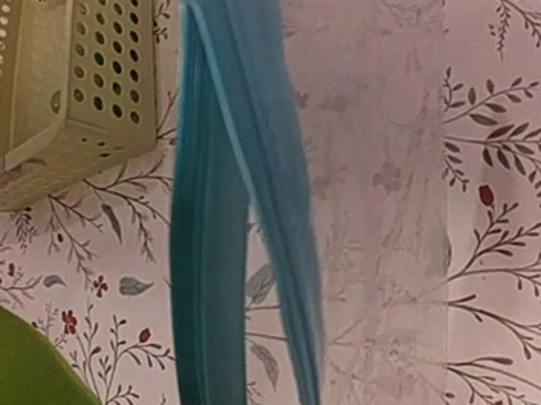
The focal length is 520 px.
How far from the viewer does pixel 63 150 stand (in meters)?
0.299

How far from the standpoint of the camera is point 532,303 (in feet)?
0.651

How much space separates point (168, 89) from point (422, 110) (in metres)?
0.174

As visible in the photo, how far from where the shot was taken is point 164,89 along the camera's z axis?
1.103 feet

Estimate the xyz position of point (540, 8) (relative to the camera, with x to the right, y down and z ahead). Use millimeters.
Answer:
(125, -91, 210)

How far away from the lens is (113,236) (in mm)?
342

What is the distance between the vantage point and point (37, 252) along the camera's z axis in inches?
15.49

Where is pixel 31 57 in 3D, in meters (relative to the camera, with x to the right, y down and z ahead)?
(-0.228, -0.134, 0.446)

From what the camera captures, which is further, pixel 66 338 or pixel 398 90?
pixel 66 338

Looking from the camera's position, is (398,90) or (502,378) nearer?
(502,378)

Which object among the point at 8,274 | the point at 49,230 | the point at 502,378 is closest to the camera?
the point at 502,378

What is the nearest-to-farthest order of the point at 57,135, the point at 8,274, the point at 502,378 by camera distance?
the point at 502,378, the point at 57,135, the point at 8,274

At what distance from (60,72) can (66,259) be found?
0.159 m

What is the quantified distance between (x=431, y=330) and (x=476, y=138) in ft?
0.292

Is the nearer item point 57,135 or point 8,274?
point 57,135

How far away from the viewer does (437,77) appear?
23.5 centimetres

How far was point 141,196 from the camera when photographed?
333 millimetres

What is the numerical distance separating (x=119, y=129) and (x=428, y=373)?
0.216 metres

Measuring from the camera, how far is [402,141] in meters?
0.230

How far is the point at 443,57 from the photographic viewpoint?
0.769 feet

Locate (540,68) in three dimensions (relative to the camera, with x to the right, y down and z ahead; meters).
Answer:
(0.121, -0.061, 0.208)

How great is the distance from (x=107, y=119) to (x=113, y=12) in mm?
78

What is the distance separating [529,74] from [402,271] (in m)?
0.107
